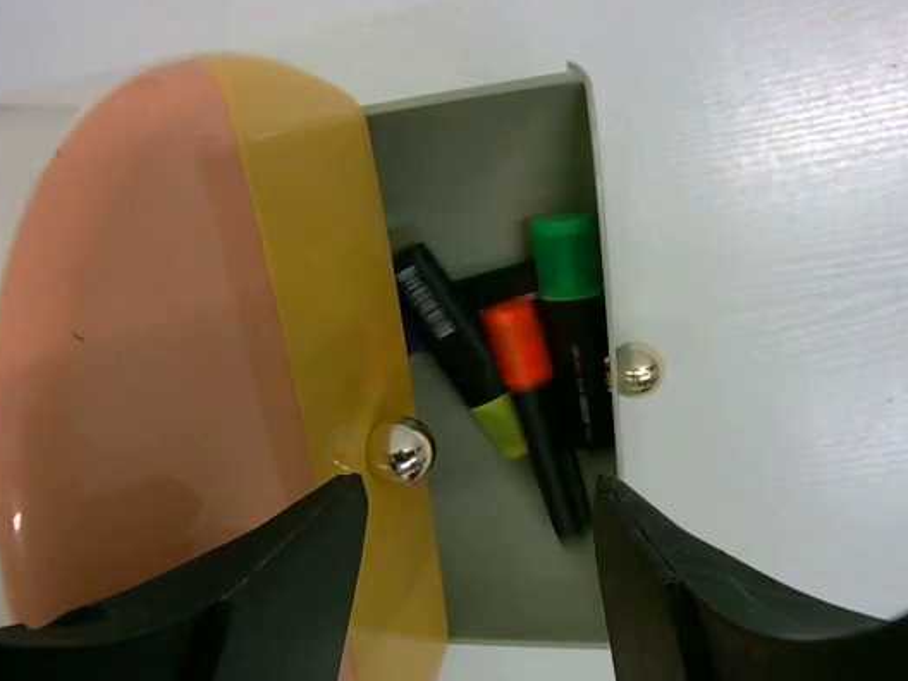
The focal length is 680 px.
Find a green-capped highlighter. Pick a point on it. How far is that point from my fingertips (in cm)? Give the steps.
Where the fingertips would meet: pixel (472, 490), depth ≈ 14.9 cm
Green-capped highlighter: pixel (563, 257), depth ≈ 26.0 cm
Forward = object depth − fingertip depth = 26.0 − 14.9 = 11.1 cm
Right of the fingertips ≈ 3.0 cm
Down from the fingertips ≈ -7.6 cm
Distance = √(forward² + right² + down²) = √(11.1² + 3.0² + (-7.6)²) = 13.8 cm
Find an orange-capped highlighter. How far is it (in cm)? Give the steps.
Position in the image: (516, 341)
Edge pixels: (504, 301), (579, 531)
Apparent size = √((579 − 504)² + (531 − 301)²) = 242 px
Actual size ≈ 10.7 cm
Distance = focal length × actual size / apparent size = 680 × 10.7 / 242 = 30.1 cm
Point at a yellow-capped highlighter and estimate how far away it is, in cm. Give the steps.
Position in the image: (499, 427)
Edge pixels: (398, 251), (525, 443)
Apparent size = √((525 − 398)² + (443 − 251)²) = 230 px
Actual size ≈ 9.9 cm
Distance = focal length × actual size / apparent size = 680 × 9.9 / 230 = 29.3 cm
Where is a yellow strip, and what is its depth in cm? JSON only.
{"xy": [319, 234], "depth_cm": 18.4}
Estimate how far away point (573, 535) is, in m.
0.301
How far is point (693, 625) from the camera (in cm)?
7.3
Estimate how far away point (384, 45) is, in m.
0.299
